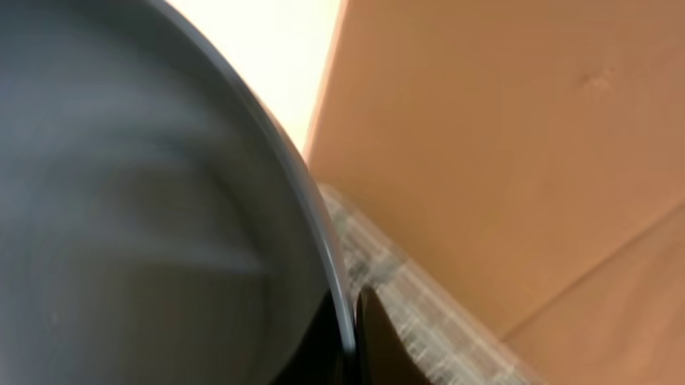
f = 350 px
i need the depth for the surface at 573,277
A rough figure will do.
15 inches.

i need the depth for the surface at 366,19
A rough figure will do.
17 inches.

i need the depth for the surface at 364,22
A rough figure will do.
18 inches.

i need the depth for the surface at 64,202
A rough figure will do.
5 inches.

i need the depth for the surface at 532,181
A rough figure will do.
14 inches.

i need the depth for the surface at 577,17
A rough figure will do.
11 inches.

